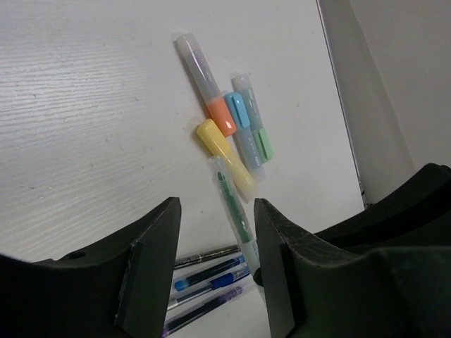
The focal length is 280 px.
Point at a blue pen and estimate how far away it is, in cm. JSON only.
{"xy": [243, 136], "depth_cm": 33.9}
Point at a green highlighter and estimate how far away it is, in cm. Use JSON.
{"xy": [242, 81], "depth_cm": 34.9}
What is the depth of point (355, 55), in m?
0.618
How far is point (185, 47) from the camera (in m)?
0.291
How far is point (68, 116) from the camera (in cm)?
21.2
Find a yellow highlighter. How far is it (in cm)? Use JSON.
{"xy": [210, 135], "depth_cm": 29.3}
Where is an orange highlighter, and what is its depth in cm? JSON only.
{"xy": [187, 44], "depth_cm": 29.1}
